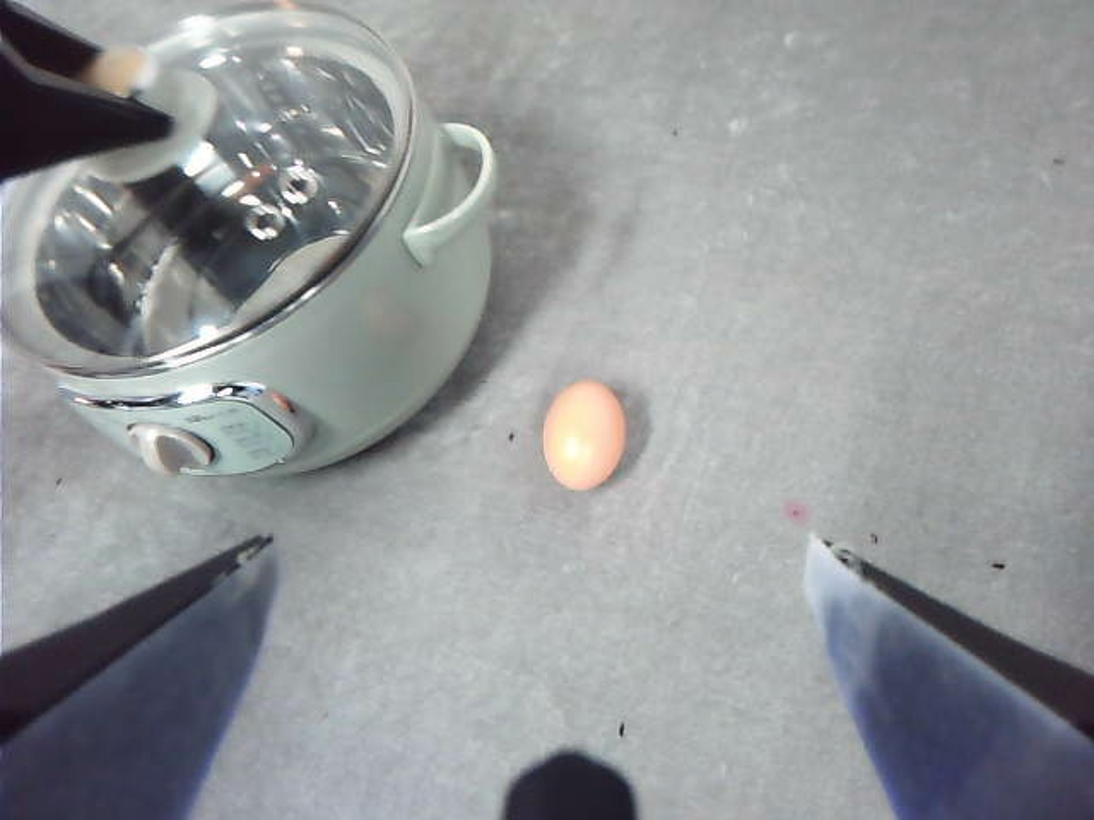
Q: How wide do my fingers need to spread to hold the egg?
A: around 1.7 in
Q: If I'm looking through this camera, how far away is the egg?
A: around 15.1 in
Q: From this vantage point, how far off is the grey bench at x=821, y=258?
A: around 17.2 in
